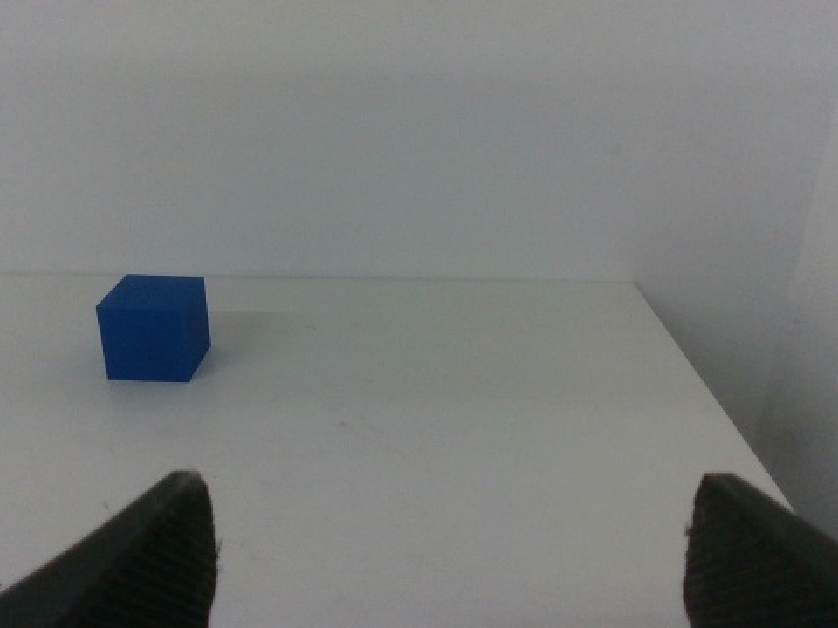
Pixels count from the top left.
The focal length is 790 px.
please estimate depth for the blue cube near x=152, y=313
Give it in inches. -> 18.7 inches
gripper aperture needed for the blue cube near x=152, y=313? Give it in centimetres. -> 6.9 centimetres
